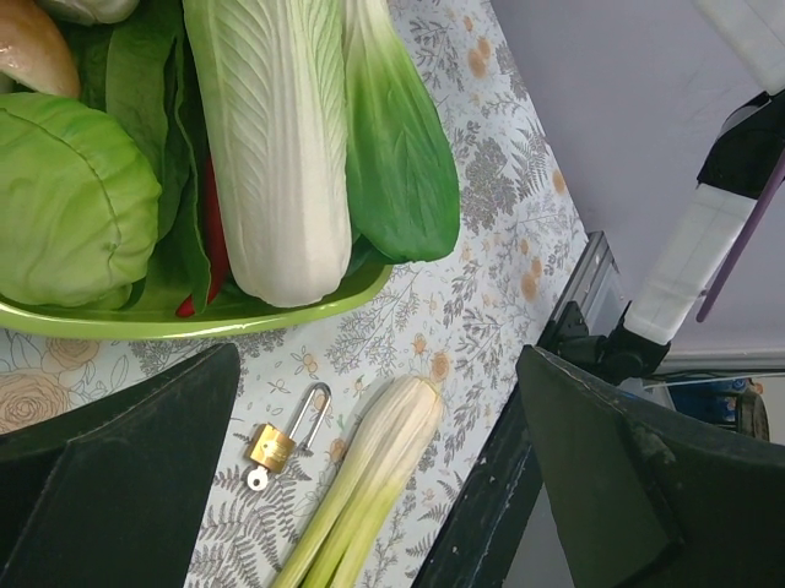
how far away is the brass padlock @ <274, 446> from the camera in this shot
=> 34.5 cm
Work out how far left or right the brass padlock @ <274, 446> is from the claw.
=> Left 7.7 cm
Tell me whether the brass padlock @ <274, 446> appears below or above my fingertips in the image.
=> Below
